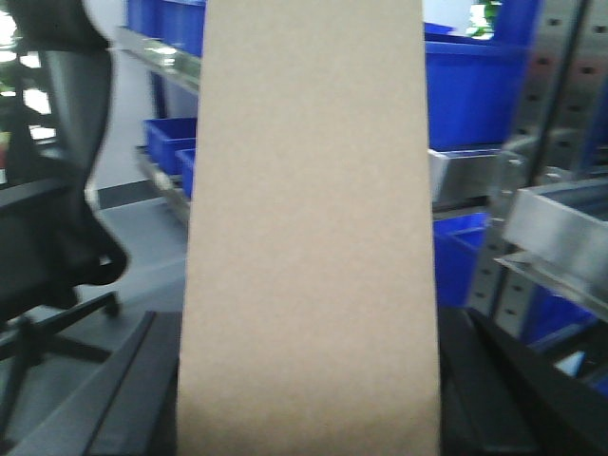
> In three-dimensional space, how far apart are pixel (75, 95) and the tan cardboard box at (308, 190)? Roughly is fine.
136 centimetres
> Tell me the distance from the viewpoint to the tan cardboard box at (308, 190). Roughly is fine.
9 centimetres
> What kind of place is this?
indoor workspace or warehouse area
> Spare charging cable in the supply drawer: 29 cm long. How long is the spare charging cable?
The spare charging cable is 29 cm long.
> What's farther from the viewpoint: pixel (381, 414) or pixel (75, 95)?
pixel (75, 95)
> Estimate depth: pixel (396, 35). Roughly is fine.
9 centimetres
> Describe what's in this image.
A plain tan, box-like object fills the middle of the view close to the camera, with a black office chair on the left and blue bins on metal racking blurred behind it.
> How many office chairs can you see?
one
